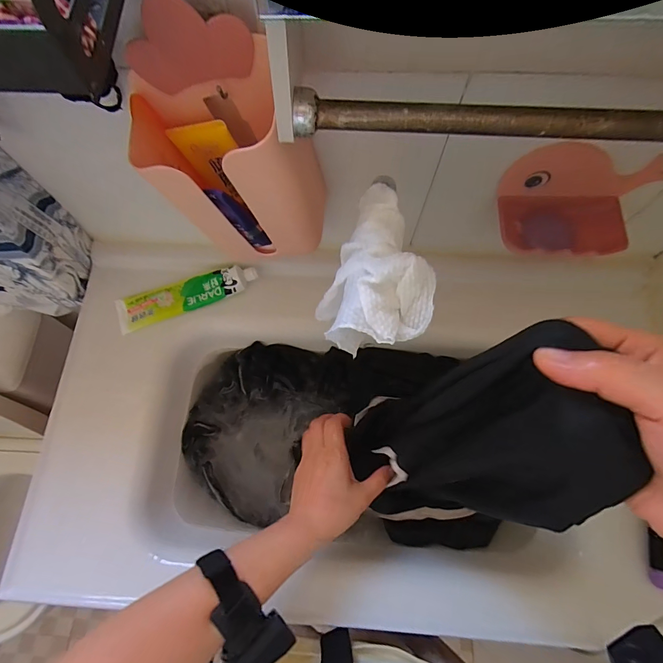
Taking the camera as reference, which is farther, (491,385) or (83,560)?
(83,560)

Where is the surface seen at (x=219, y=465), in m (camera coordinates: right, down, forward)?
(-0.159, 0.190, 0.505)

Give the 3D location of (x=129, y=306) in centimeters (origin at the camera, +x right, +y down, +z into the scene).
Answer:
(-29.1, -3.3, 52.5)

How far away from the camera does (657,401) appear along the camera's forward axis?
0.16 meters

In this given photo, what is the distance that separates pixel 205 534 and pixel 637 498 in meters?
0.46

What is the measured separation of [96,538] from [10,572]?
0.10 m

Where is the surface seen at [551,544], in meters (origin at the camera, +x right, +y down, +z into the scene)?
(0.270, 0.266, 0.459)

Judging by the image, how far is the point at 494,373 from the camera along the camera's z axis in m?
0.22

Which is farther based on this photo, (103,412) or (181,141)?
(103,412)

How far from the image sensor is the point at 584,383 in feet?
0.57

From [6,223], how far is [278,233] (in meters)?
0.32

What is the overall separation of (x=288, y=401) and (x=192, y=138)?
0.35 m

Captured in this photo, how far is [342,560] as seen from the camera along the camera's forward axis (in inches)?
17.69

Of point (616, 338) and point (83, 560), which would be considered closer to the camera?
point (616, 338)

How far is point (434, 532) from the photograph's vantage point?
1.576 feet

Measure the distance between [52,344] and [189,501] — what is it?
0.48 m

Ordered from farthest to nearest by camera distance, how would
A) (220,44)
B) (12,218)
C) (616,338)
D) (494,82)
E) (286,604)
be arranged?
1. (12,218)
2. (286,604)
3. (494,82)
4. (220,44)
5. (616,338)

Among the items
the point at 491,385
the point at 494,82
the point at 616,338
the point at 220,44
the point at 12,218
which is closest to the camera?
the point at 616,338

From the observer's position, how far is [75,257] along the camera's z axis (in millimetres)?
521

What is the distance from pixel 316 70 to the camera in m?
0.32

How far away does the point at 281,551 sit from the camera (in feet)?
1.04

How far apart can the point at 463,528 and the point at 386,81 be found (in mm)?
505

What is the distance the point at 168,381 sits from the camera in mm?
510
